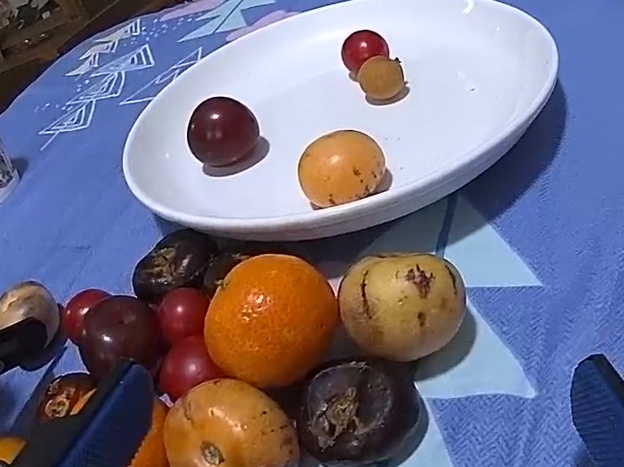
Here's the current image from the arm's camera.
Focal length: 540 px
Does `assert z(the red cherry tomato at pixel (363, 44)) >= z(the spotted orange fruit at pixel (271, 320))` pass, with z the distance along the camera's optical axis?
yes
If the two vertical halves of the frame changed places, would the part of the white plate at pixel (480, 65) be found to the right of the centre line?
no
